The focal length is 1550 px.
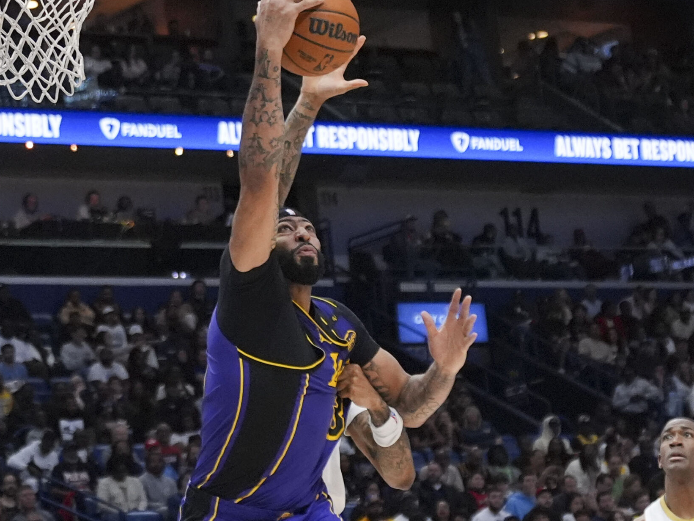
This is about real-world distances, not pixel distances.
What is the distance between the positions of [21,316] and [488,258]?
689cm

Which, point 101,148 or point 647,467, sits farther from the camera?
point 101,148

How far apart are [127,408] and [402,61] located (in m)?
10.6

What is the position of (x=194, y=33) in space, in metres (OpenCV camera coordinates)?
(-2.23, -3.30, 22.58)

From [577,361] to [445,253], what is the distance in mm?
2266

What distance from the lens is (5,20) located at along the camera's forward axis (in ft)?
27.4

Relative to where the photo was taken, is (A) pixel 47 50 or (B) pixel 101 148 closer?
(A) pixel 47 50

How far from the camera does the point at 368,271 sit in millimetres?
19593

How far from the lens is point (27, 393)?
1367 cm

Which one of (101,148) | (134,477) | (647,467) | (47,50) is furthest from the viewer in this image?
(101,148)

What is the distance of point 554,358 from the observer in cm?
1915

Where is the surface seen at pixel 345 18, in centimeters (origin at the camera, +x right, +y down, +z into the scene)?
(0, -74, 477)

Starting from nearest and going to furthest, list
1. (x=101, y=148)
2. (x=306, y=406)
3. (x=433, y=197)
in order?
1. (x=306, y=406)
2. (x=101, y=148)
3. (x=433, y=197)

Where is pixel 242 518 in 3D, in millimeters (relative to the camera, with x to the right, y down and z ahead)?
(-305, 748, 4479)

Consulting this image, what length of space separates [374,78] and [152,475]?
9.34m

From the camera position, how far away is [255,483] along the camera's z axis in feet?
14.6

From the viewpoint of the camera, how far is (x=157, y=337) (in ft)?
52.9

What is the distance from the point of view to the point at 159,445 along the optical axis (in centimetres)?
1329

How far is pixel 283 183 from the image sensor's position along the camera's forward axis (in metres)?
4.75

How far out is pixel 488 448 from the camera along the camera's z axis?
15.8 m

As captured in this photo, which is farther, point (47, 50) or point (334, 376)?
point (47, 50)

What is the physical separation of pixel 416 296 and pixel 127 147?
158 inches

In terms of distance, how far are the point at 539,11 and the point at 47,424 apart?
48.8ft
